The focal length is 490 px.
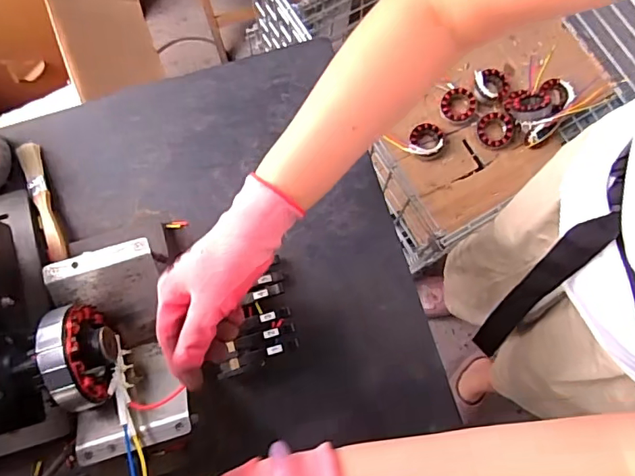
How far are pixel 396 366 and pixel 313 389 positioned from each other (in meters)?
0.087

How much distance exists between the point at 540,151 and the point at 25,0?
1.189m

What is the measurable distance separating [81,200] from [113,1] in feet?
2.216

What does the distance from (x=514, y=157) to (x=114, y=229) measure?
1.005 metres

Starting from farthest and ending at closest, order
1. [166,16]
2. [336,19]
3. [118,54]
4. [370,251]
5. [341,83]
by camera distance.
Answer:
[166,16], [336,19], [118,54], [370,251], [341,83]

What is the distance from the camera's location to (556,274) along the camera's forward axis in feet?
1.615

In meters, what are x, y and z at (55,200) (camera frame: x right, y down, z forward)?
(-0.284, -0.041, 0.536)

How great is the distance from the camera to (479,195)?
1208mm

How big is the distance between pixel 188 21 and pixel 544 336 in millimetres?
1289

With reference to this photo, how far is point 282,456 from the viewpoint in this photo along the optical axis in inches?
13.01

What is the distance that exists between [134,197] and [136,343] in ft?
0.520

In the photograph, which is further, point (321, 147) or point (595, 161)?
point (595, 161)

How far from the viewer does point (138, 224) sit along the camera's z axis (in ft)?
1.741

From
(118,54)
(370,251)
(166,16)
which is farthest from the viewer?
(166,16)

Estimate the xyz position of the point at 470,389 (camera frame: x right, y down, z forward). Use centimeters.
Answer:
(36.1, 35.8, 116.7)

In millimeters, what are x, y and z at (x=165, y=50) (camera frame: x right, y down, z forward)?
(-442, -547, 1442)

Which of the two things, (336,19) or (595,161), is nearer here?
(595,161)

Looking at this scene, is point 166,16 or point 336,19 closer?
point 336,19

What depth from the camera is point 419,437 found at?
33.5 cm

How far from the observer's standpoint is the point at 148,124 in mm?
553

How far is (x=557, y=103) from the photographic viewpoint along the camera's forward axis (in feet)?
4.001

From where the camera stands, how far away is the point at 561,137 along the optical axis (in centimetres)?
124.0

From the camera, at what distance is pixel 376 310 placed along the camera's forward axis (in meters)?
0.508
